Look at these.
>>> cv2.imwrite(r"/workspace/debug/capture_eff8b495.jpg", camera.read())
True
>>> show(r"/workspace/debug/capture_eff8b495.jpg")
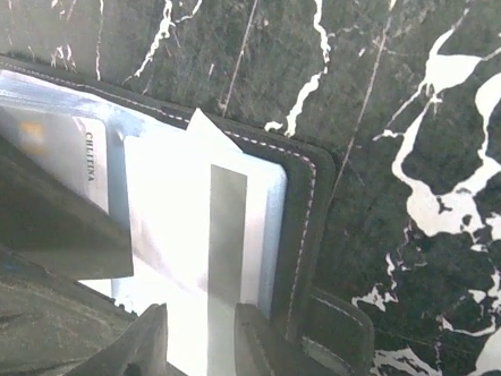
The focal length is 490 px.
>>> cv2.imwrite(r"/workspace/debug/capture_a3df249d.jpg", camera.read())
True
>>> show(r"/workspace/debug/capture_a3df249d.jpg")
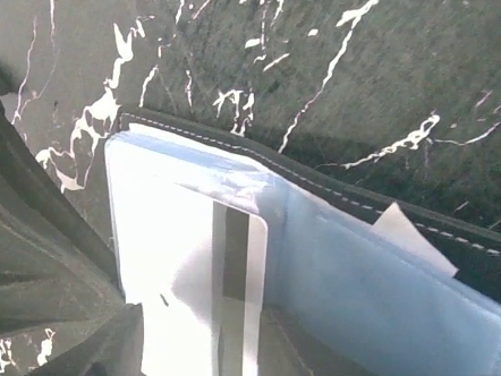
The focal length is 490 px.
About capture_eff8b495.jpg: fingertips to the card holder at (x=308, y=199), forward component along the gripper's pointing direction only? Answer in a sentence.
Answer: The fingertips would draw level with the card holder at (x=308, y=199) after a forward move of 1.1 centimetres.
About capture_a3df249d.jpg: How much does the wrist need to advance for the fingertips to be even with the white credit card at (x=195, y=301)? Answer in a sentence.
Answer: Along the tool axis, the white credit card at (x=195, y=301) sits beyond the tool tip by 0.7 centimetres.
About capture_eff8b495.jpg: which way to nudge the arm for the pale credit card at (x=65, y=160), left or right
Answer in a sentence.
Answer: The pale credit card at (x=65, y=160) is positioned to the gripper's left.
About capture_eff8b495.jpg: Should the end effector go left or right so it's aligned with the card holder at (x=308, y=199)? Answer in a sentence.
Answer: Measured against the claw, the card holder at (x=308, y=199) lies right.
